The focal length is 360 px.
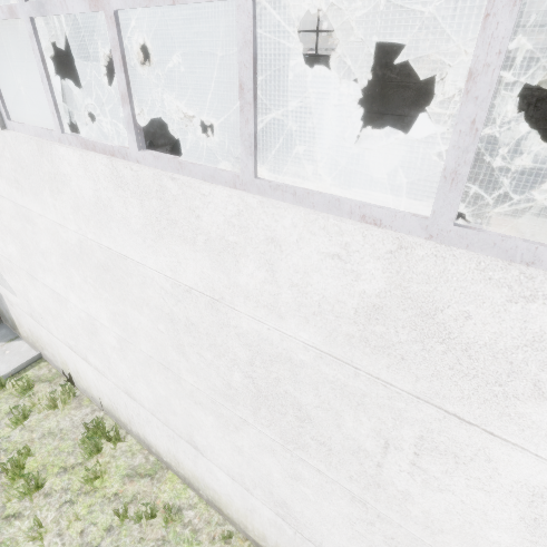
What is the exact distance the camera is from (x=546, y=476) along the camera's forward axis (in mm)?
1940

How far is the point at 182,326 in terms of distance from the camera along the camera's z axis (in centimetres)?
336

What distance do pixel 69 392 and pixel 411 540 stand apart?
6.03 metres

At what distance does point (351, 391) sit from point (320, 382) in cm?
23

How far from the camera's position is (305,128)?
17102 mm

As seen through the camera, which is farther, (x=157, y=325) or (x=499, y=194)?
(x=499, y=194)

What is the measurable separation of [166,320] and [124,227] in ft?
3.22

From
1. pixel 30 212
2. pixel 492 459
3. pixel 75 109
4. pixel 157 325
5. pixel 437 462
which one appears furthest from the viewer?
pixel 75 109

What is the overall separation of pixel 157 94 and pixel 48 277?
1342 centimetres

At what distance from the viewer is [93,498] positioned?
208 inches

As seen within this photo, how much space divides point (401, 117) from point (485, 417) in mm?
17017

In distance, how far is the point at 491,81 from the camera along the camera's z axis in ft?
4.33

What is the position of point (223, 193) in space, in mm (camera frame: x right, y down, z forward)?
(-326, -520, 2245)

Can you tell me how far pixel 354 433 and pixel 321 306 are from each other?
1.05 m

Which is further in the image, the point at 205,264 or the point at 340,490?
the point at 340,490

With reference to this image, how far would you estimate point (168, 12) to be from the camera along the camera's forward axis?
14422 millimetres

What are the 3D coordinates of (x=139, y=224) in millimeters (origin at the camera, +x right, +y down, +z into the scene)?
(-1147, -424, 2959)

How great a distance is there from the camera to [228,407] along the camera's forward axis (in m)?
3.56

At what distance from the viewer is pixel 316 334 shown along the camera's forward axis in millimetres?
2382

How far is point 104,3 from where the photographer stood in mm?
2121

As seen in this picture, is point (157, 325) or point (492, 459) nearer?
point (492, 459)

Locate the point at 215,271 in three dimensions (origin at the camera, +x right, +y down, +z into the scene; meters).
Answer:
(-0.44, -0.02, 2.67)

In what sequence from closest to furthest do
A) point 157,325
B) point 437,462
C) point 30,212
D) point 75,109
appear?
point 437,462 < point 157,325 < point 30,212 < point 75,109
